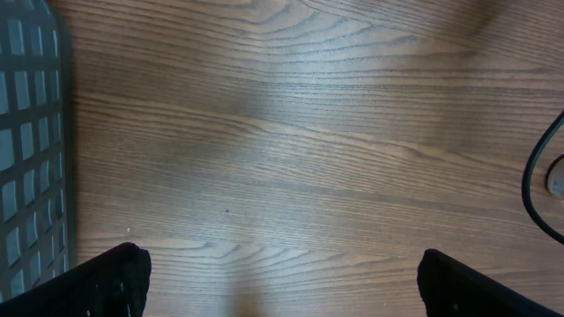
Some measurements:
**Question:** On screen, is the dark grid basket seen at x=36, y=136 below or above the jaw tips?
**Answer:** Above

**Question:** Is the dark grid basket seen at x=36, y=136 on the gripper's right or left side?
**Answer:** Left

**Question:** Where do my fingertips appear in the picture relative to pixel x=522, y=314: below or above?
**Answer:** Above

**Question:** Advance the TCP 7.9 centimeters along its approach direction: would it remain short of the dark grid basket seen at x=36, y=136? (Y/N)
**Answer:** Y

